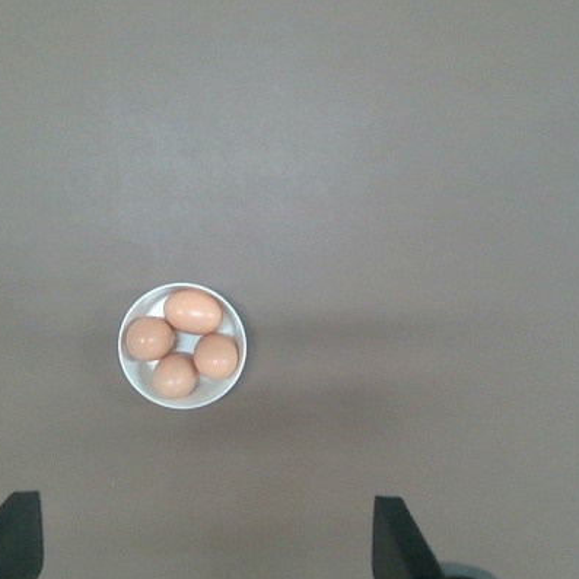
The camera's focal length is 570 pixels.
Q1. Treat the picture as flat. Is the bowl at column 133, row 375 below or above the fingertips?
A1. Above.

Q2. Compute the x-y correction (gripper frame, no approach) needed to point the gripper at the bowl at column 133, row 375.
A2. 9.7 cm to the left, 5.2 cm down.

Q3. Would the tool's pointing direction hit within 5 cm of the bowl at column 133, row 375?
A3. No.

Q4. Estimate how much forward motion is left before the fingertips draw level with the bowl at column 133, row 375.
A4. Approximately 37.4 cm.

